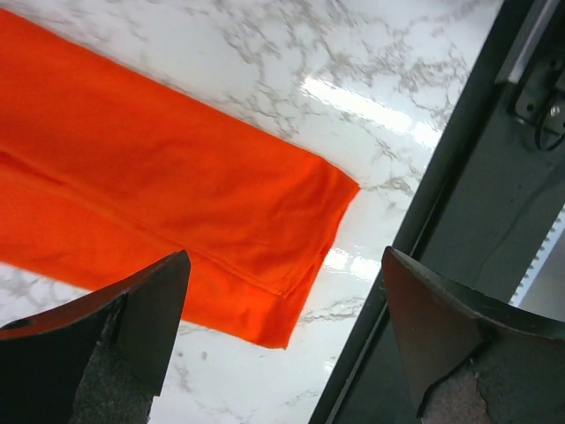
**Question:** Which direction, left or right, aligns the end effector with the orange cloth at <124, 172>?
**Answer:** left

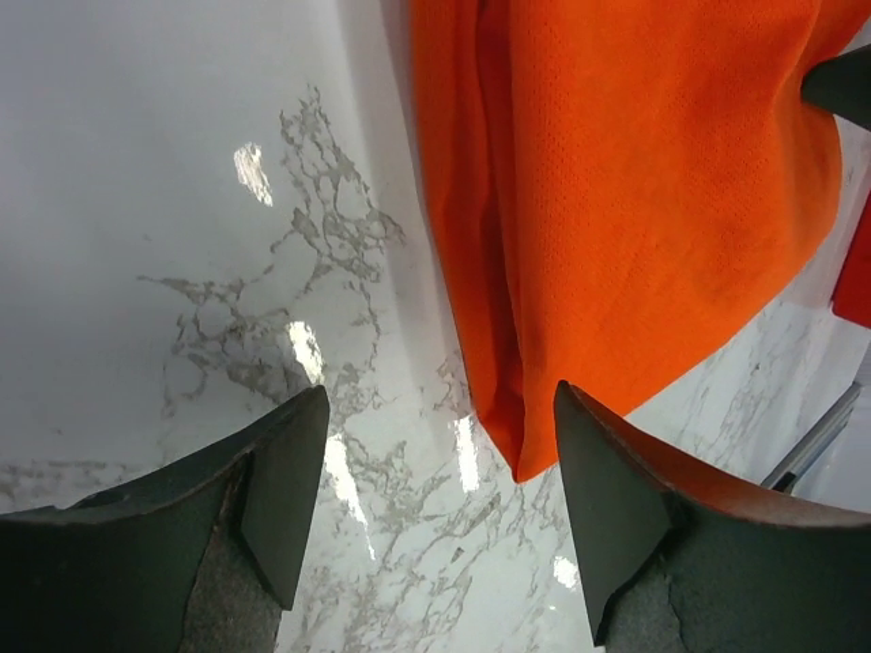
**Question:** Which direction, left or right, aligns the end effector with the orange cloth at <633, 173>?
**Answer:** right

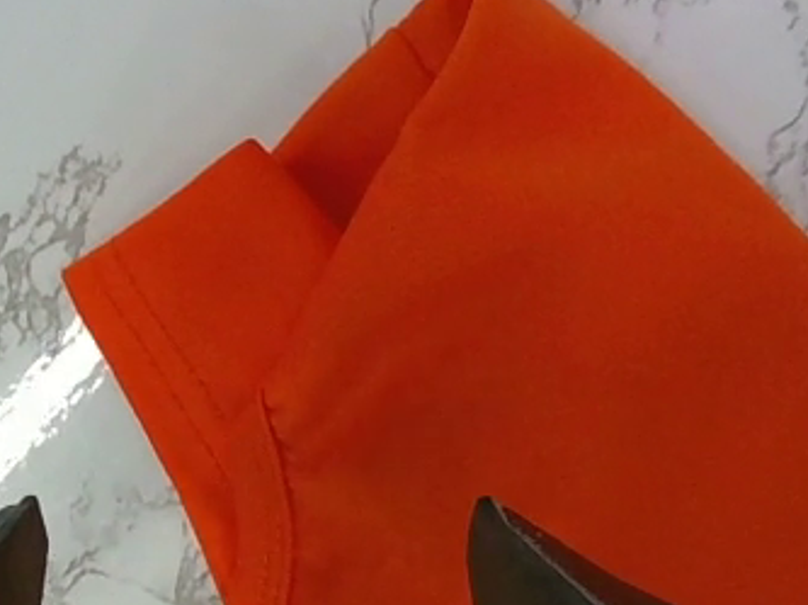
**Question:** Which direction, left or right, aligns the end effector with the orange cloth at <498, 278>?
**Answer:** right

